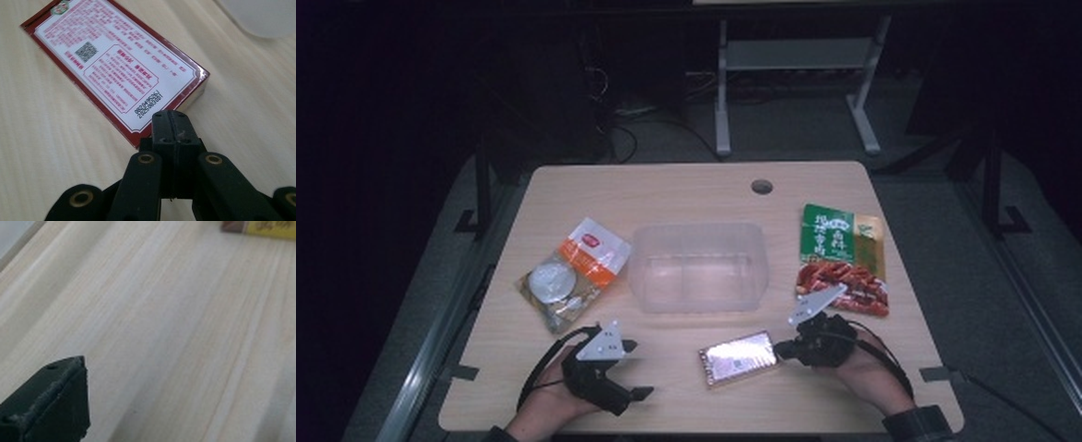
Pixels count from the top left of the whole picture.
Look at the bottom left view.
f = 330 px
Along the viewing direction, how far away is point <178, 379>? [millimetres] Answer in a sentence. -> Measured from the camera, point <178, 379> is 128 millimetres away.
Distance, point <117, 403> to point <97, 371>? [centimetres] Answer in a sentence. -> The distance separating point <117, 403> and point <97, 371> is roughly 1.6 centimetres.
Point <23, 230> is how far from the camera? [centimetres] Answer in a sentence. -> From the viewpoint of this photo, point <23, 230> is 16.0 centimetres away.
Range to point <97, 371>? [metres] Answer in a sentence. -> From the viewpoint of this photo, point <97, 371> is 0.132 metres away.
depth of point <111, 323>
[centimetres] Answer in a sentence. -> Point <111, 323> has a depth from the camera of 14.3 centimetres.
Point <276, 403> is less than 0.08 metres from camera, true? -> no
